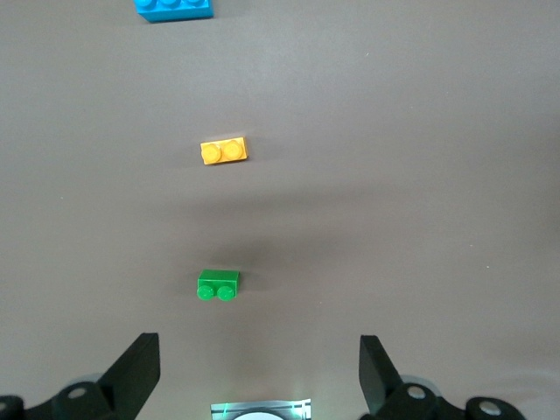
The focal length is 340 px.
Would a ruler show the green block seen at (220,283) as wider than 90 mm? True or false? False.
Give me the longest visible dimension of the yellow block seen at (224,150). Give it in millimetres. 64
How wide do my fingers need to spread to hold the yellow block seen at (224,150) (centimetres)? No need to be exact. 3
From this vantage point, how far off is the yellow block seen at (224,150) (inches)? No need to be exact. 19
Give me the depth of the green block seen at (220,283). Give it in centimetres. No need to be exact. 54
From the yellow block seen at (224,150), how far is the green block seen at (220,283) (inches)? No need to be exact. 8
